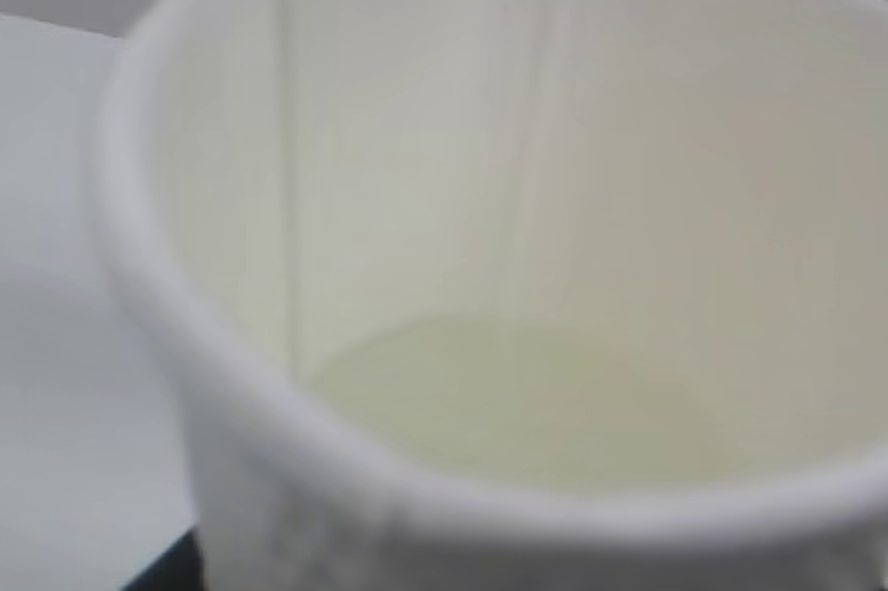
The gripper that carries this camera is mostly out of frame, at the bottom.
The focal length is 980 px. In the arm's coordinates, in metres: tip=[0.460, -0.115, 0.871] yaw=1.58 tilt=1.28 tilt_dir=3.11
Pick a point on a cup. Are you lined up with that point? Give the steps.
Cup: pixel (761, 180)
Spot straight below the gripper: below the image
Gap right in the image ~ 0.021 m
Gap up in the image ~ 0.019 m
Image right, in the arm's axes = (cos(yaw), sin(yaw)) = (cos(1.58), sin(1.58)) = (-0.009, 1.000)
Image up, in the arm's axes = (-sin(yaw), cos(yaw)) = (-1.000, -0.009)
Move = gap right * image right + gap up * image up = 0.021 * (-0.009, 1.000) + 0.019 * (-1.000, -0.009) = (-0.019, 0.021) m
Goal = tip + move = (0.460, -0.115) + (-0.019, 0.021) = (0.441, -0.094) m
Length of the move = sqrt((-0.019)**2 + 0.021**2) = 0.028 m
Lined up (within 0.02 m)? 0.028 >= 0.02, so no
